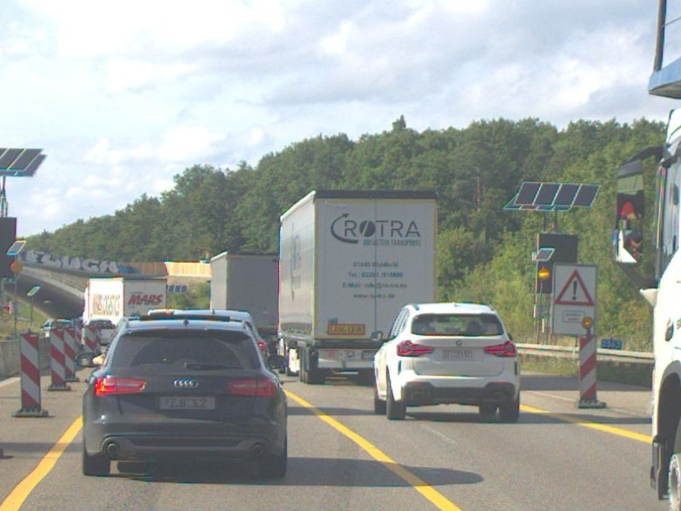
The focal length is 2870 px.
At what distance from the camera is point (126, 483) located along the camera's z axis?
24307 millimetres

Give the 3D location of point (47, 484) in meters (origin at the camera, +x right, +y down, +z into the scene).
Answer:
(-2.44, 1.90, 23.89)

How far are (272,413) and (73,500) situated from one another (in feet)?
10.5

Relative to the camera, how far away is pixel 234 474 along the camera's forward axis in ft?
84.9

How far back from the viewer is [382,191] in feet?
193

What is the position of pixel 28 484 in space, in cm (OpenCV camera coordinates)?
(-260, 190, 2386)

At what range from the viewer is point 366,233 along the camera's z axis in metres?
59.1

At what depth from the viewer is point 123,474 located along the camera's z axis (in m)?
25.6

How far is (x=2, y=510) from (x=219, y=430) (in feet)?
13.8

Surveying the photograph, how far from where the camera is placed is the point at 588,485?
25.2 meters

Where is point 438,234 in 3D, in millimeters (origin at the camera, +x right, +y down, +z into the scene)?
(2003, -432, 59230)

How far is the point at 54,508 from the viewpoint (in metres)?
21.1

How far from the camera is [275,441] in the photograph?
24.9 metres

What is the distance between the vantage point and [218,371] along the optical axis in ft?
81.6
